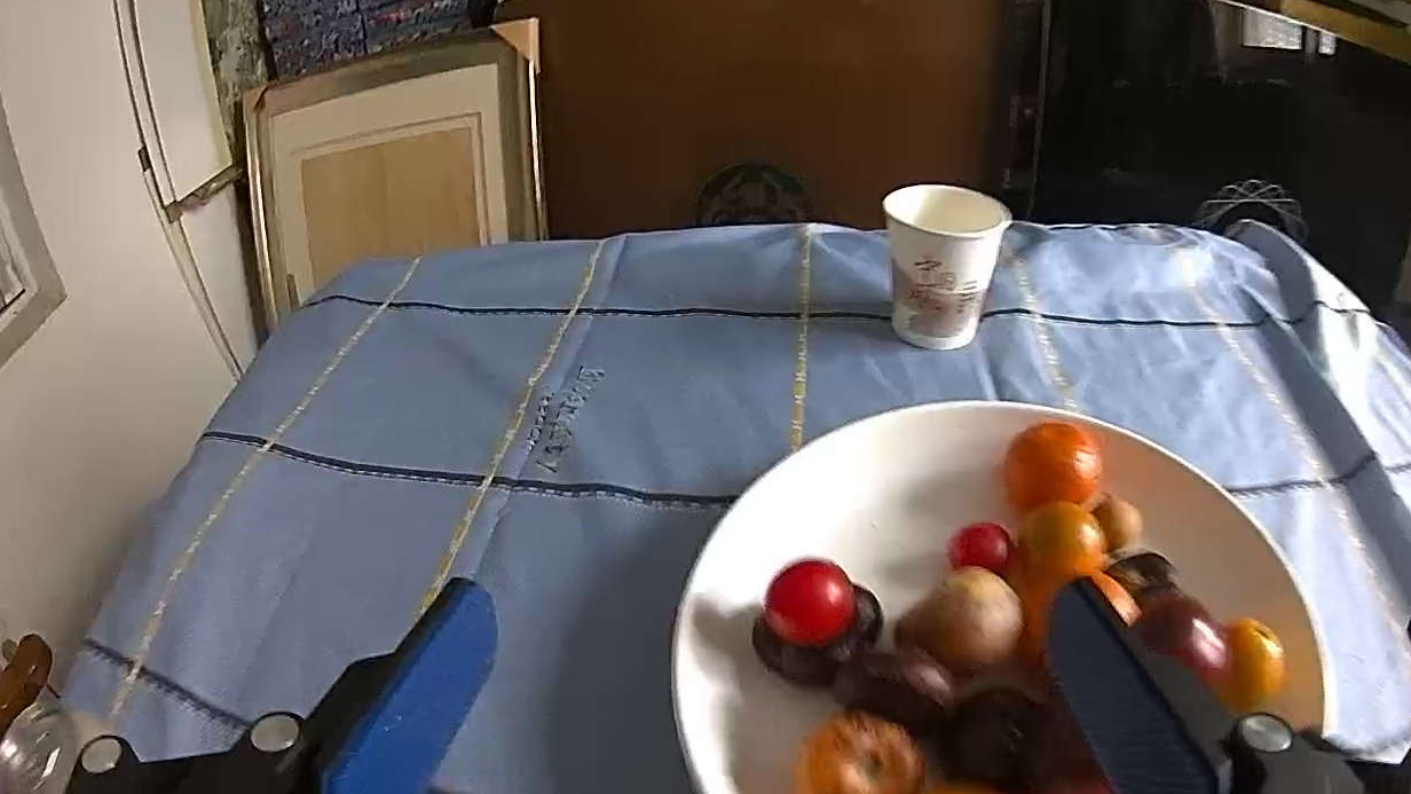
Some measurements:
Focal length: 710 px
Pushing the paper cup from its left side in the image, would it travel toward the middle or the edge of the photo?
The edge.
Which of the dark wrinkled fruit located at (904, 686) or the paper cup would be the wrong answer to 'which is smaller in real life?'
The paper cup.
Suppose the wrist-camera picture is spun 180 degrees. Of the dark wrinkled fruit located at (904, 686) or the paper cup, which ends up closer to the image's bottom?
The paper cup.
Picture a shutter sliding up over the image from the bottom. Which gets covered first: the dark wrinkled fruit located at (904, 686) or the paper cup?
The dark wrinkled fruit.
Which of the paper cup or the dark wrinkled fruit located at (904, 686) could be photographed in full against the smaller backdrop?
The dark wrinkled fruit.
